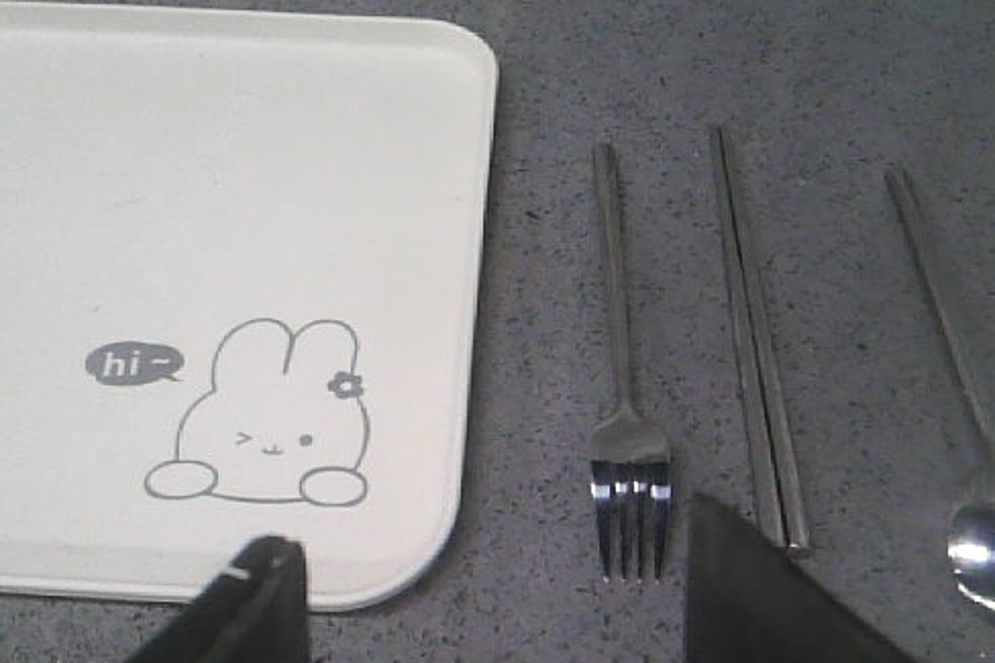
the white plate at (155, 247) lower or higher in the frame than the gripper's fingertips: Higher.
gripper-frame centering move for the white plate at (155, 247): 0.123m to the left, 0.030m down.
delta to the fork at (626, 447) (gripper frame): 0.040m to the right, 0.073m down, 0.179m forward.
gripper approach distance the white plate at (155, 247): 0.253m.
